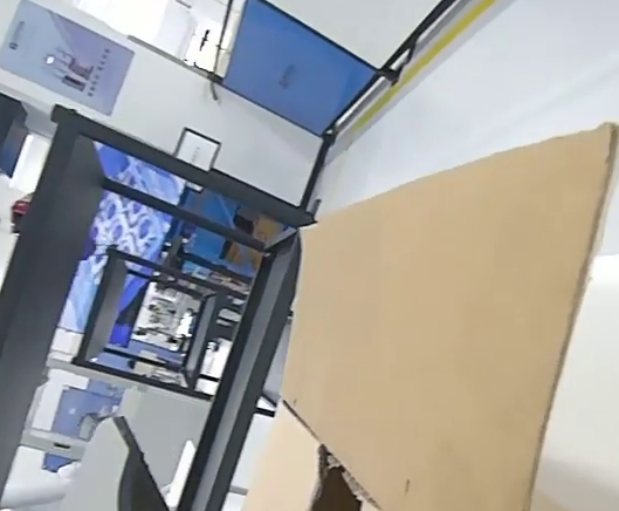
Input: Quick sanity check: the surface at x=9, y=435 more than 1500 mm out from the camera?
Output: No
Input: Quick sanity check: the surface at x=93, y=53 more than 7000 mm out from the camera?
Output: No
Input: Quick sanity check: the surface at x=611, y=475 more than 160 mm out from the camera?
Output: Yes
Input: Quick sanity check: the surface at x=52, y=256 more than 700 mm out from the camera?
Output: Yes
